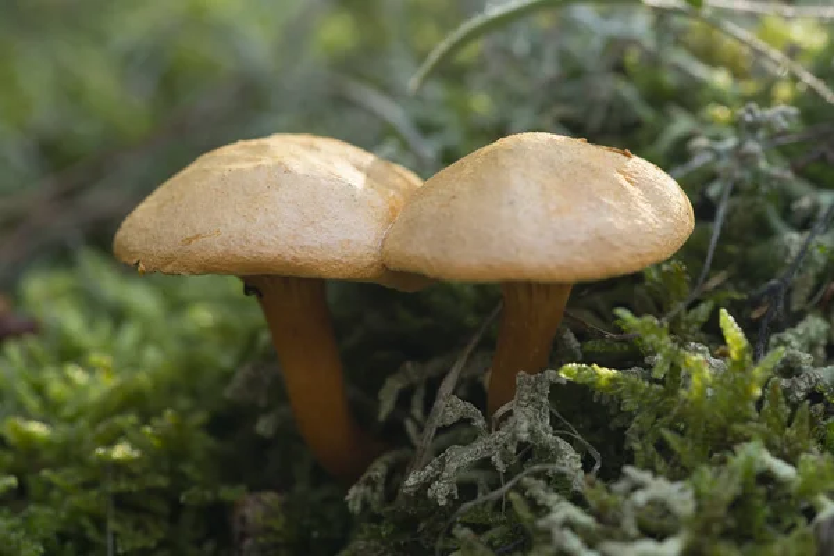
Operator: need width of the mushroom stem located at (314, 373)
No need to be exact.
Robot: 10 millimeters
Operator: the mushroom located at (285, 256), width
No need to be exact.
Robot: 43 millimeters
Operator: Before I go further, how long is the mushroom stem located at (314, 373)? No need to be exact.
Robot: 37 millimeters
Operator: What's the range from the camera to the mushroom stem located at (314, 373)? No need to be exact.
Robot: 171 millimeters
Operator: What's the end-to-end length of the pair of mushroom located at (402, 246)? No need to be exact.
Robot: 80 millimeters
